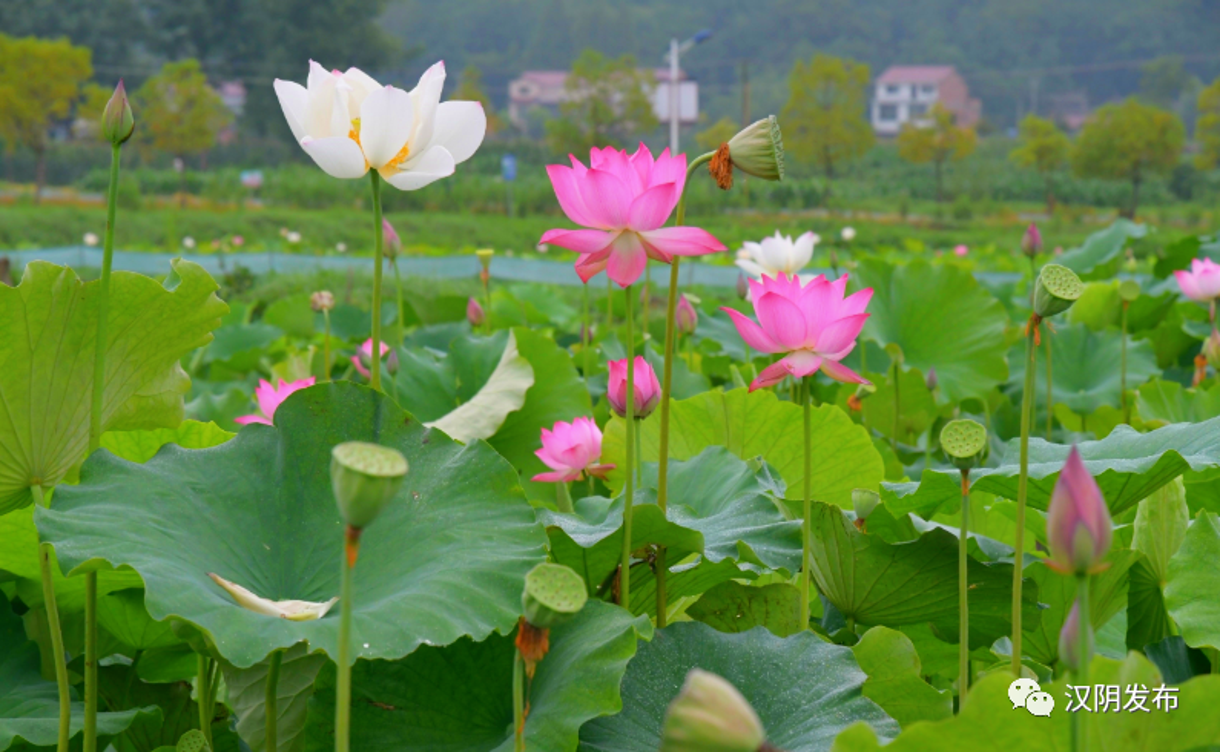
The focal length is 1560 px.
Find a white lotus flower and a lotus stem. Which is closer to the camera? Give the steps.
White lotus flower: at (381, 126), depth ≈ 184.5 cm
Lotus stem: at (1022, 490), depth ≈ 166.0 cm
Depths: 166.0 < 184.5
Answer: lotus stem
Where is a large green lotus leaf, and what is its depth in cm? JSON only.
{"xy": [298, 530], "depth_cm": 177.2}
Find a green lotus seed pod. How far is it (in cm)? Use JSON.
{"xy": [364, 479], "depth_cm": 126.0}
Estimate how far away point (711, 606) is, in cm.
187.6
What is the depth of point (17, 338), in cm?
177.0
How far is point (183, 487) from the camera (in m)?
1.75
